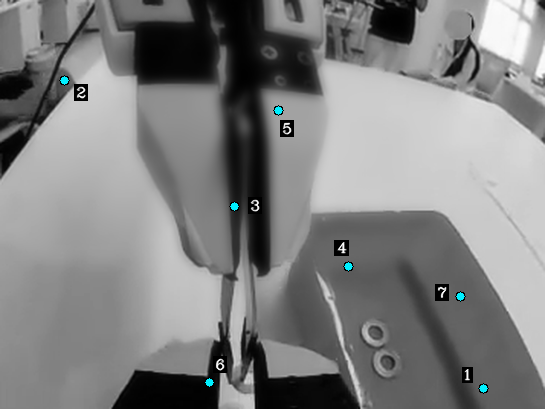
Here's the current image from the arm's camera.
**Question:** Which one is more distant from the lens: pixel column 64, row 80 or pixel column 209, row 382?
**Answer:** pixel column 64, row 80

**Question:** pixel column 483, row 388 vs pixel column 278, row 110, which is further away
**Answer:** pixel column 483, row 388

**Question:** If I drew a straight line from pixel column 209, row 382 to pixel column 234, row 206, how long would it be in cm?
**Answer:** 4.8

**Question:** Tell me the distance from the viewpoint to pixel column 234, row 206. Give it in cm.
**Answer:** 7.8

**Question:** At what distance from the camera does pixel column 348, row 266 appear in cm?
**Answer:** 22.0

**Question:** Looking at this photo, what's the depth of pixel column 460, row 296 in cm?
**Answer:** 18.9

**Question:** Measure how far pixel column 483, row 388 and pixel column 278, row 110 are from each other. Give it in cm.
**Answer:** 21.0

